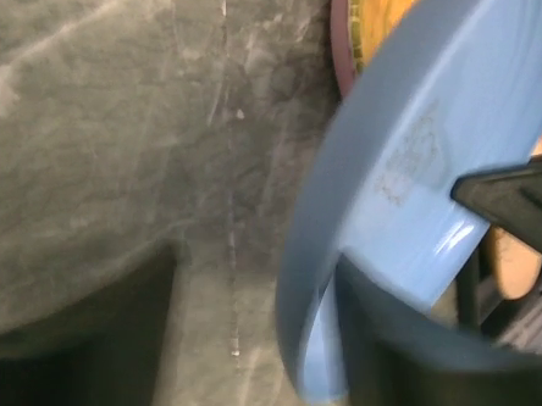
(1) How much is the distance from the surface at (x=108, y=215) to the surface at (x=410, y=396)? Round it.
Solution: Measured point to point, the surface at (x=108, y=215) and the surface at (x=410, y=396) are 17 cm apart.
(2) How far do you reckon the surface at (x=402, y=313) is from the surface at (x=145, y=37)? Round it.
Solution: The estimated distance from the surface at (x=145, y=37) to the surface at (x=402, y=313) is 18 cm.
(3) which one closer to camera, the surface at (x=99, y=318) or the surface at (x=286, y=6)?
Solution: Comparing how far the surface at (x=99, y=318) and the surface at (x=286, y=6) are from the camera, the nearer is the surface at (x=99, y=318).
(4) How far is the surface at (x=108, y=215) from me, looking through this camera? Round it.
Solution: Along the camera's viewing axis, the surface at (x=108, y=215) is 21 cm out.
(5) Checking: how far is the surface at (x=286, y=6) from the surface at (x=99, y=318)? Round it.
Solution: The direct distance between the surface at (x=286, y=6) and the surface at (x=99, y=318) works out to 24 cm.
